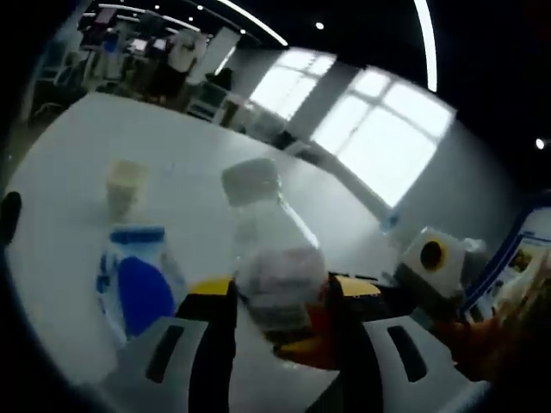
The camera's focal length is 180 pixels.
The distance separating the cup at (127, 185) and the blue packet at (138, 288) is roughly 0.5 feet.
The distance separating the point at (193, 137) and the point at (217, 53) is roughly 16.5 feet.
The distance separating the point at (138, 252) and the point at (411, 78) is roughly 10.8 feet.
